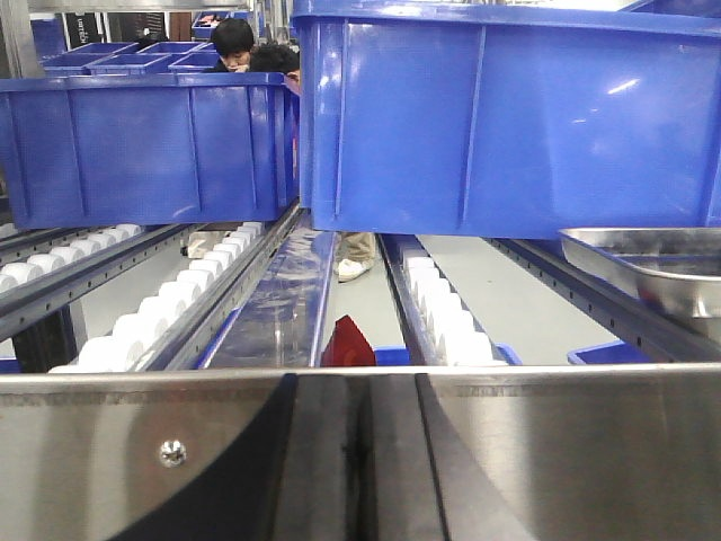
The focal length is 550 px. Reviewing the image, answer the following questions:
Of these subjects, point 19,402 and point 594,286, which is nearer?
point 19,402

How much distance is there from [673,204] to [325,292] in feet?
0.971

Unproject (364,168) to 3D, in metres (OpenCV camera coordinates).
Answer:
(0.015, -0.061, 0.441)

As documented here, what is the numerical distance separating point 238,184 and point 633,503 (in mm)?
567

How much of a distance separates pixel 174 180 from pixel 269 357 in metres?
0.469

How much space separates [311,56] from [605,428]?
0.342 meters

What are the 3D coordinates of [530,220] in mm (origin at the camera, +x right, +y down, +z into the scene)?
(151, -21, 461)

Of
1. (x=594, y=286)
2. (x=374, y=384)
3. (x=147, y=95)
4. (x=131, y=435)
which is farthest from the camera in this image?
(x=147, y=95)

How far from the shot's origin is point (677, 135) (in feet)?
1.446

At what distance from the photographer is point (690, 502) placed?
0.171 metres

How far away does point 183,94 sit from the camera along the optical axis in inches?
25.20

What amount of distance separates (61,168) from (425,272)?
46.5cm

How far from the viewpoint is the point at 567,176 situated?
0.451 metres

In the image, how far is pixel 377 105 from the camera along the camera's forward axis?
0.428 m

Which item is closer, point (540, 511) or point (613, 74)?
point (540, 511)

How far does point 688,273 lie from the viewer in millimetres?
425

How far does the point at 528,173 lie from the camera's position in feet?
1.474

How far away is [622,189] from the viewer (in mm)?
453

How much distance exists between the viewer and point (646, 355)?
1.087 ft

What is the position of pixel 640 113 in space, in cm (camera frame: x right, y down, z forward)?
(22.8, -10.2, 43.7)

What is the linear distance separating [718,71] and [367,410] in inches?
18.21

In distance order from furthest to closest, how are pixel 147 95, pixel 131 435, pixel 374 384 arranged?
pixel 147 95, pixel 131 435, pixel 374 384
